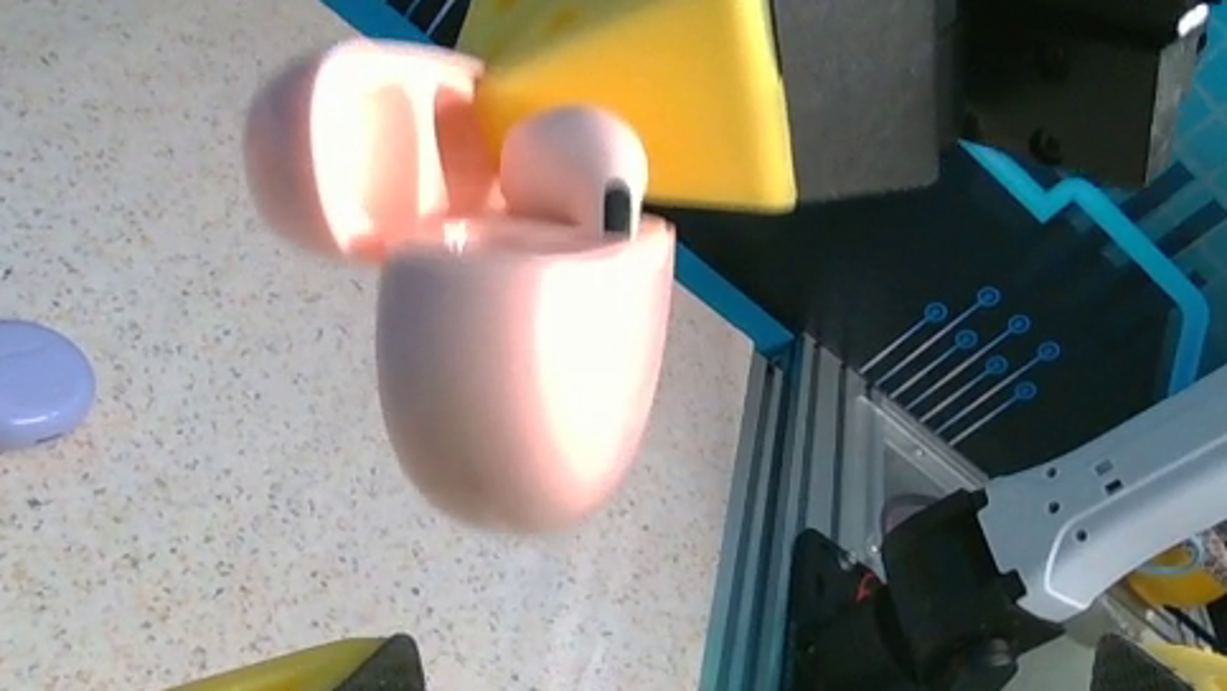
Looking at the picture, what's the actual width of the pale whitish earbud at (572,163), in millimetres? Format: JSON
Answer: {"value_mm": 17}
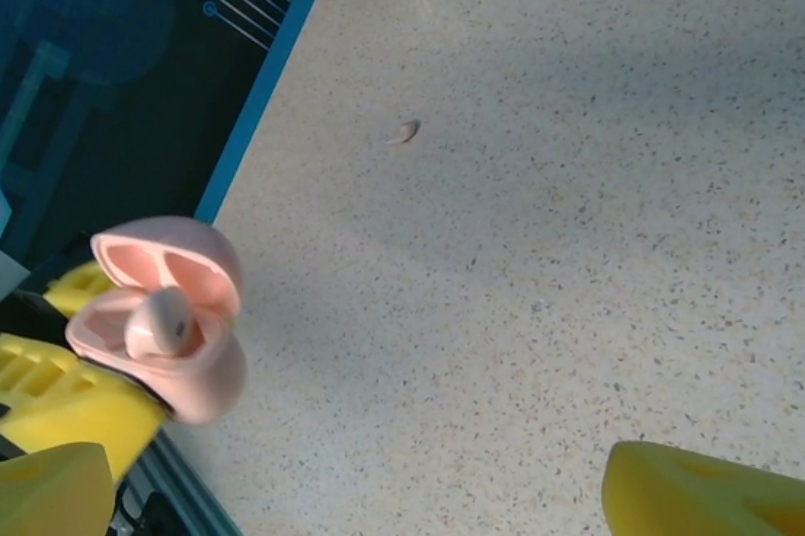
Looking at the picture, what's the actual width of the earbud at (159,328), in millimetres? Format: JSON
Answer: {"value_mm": 15}
